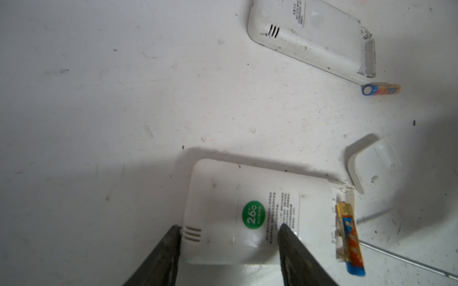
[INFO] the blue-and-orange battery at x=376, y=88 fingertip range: 180 millimetres
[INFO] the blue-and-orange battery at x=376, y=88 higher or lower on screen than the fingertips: higher
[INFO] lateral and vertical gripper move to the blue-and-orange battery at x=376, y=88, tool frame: right by 142 millimetres and up by 60 millimetres
